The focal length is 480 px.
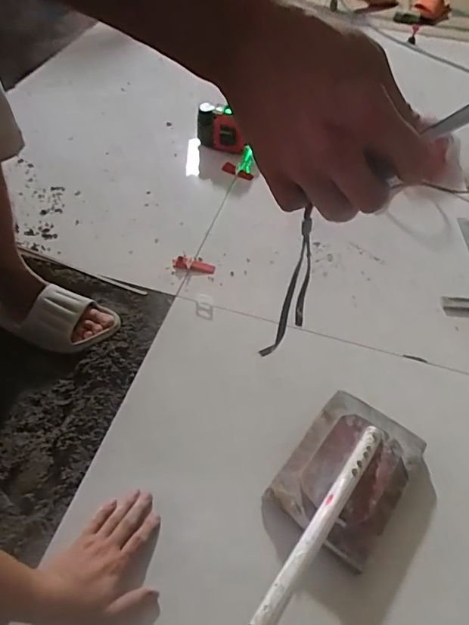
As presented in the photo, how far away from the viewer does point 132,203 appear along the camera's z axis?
3.589 ft

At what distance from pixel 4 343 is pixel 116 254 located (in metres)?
0.278

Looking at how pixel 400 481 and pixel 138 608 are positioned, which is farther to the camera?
pixel 400 481

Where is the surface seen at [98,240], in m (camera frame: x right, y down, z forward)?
(-0.284, -0.151, 1.008)

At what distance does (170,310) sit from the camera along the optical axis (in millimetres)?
918

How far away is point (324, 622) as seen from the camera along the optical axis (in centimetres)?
60.1

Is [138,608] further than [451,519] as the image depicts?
No

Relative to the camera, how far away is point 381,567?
64.1 cm

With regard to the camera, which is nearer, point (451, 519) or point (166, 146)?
point (451, 519)

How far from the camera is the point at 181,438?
749 mm

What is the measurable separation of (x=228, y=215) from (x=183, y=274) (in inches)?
8.36

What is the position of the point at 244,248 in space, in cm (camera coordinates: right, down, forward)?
(2.2, -13.6, 102.5)

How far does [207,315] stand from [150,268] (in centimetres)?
16.2

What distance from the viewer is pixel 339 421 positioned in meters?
0.736

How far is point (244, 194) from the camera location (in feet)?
3.778

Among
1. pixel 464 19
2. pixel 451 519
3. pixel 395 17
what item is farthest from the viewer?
pixel 464 19

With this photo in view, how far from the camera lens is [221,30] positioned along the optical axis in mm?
291

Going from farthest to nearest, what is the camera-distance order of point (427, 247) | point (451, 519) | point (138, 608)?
point (427, 247) > point (451, 519) > point (138, 608)

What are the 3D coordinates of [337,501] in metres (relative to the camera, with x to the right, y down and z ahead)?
(0.134, 0.245, 0.625)

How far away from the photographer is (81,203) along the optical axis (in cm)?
106.4

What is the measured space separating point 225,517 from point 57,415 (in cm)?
31.1

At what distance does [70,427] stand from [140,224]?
19.48 inches

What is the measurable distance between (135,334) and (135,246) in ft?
0.779
